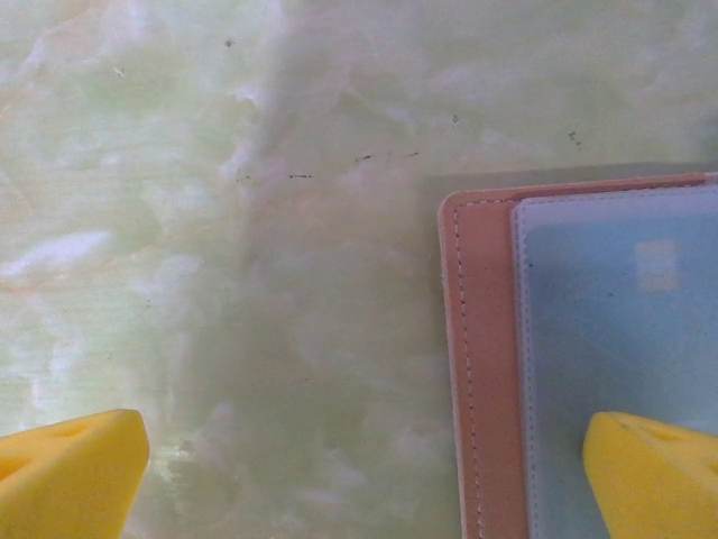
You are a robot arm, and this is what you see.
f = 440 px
In this image, the depth of pixel [572, 127] is roughly 10.6 cm.
The camera's distance to pixel [527, 203] comes out to 9.6 cm.
From where the picture was taken, pixel [156, 228] is about 11.1 cm away.
Looking through the camera, pixel [577, 501] is about 10.0 cm away.
